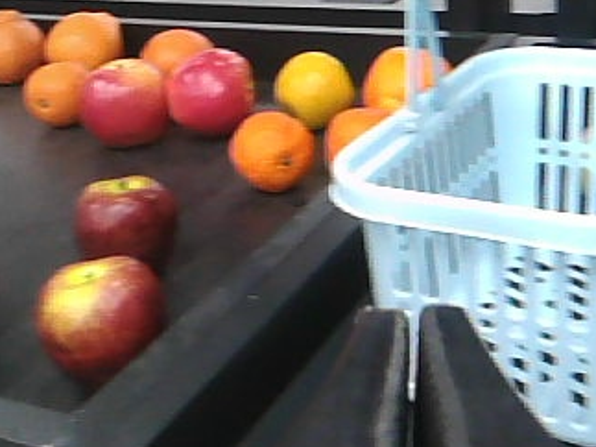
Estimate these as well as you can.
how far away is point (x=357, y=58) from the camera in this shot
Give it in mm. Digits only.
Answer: 1104
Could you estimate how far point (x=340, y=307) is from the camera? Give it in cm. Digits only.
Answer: 61.1
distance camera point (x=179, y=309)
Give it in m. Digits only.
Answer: 0.694
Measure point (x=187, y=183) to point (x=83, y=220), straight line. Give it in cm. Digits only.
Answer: 21.2
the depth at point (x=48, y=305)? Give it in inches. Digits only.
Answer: 22.9
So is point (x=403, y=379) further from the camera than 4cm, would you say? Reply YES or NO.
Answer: YES.
